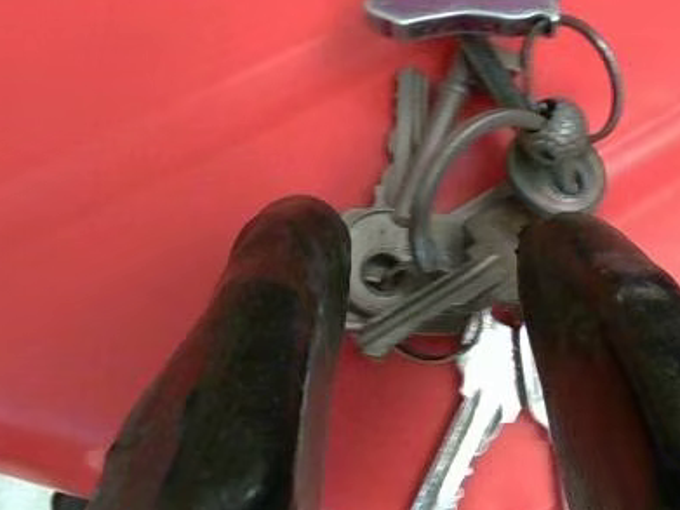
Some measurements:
Calculate the distance from the point at column 94, row 94 to the keys near column 453, row 255. (Unit: centimeters) A rough figure will do.
Answer:
7 cm
Any idea how far the point at column 61, row 93 is from the point at column 430, row 376? (Unit: centimeters) A rough figure will do.
Answer:
8 cm
camera to the keys near column 453, row 255 distance pls
(Unit: centimeters) A rough figure will do.
Answer:
12 cm
How much distance separates the camera from the point at column 353, row 331? (Unit: centimeters) A rough figure will do.
Answer:
12 cm
Please give distance of the point at column 626, row 312 from the point at column 353, row 331. (Unit: centimeters) A rough figure will do.
Answer:
6 cm
